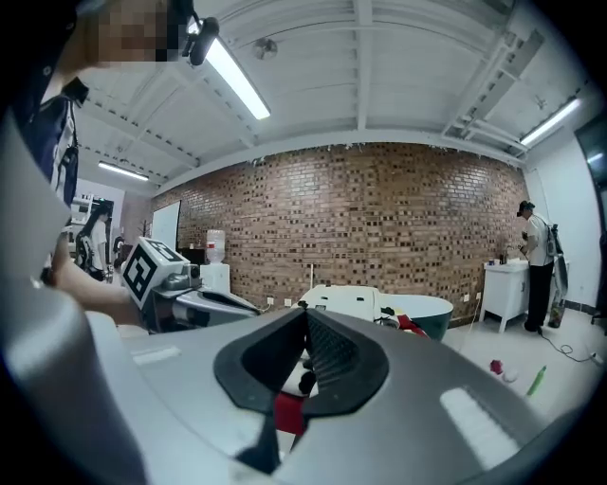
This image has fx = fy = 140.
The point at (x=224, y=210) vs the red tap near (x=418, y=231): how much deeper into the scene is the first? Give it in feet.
Can't see any red tap
